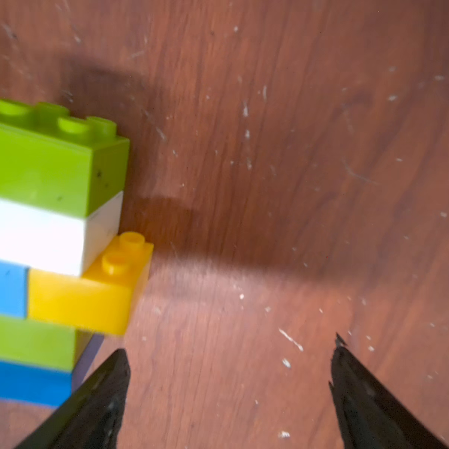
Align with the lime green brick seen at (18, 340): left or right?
left
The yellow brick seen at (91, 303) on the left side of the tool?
Yes
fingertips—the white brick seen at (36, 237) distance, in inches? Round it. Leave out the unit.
3
